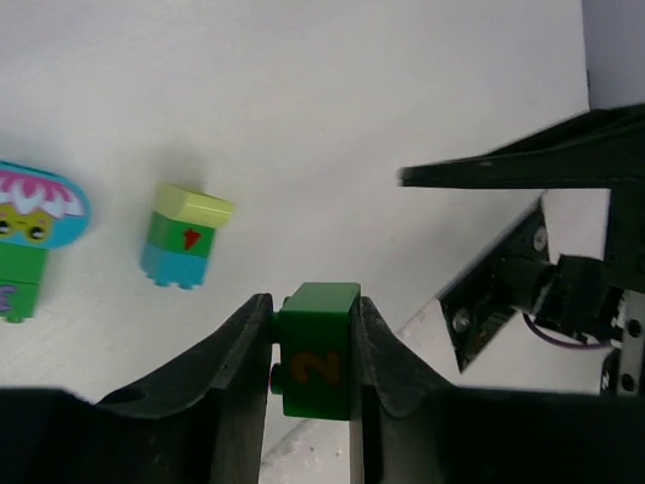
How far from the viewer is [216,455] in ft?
0.239

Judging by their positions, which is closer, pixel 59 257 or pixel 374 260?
pixel 59 257

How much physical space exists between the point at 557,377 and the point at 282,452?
52.3cm

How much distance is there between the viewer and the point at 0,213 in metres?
0.230

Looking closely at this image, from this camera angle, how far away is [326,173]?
385 millimetres

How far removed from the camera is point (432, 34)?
422mm

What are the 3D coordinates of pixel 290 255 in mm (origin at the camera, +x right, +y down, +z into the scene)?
(-25, 11, 381)

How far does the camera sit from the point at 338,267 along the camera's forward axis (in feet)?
1.358

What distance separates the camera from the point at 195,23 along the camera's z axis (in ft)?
0.978

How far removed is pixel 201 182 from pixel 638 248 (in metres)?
0.253

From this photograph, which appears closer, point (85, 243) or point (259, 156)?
point (85, 243)

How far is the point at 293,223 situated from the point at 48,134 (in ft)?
0.581

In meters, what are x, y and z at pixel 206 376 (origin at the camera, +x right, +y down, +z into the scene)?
(-0.021, 0.024, 0.085)

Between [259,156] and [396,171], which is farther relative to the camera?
[396,171]

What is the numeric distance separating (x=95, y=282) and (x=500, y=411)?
30.3cm

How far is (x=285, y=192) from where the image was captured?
1.198 ft

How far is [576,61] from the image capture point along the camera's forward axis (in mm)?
579

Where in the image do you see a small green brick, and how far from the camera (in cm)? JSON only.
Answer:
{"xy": [317, 360], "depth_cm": 12.8}
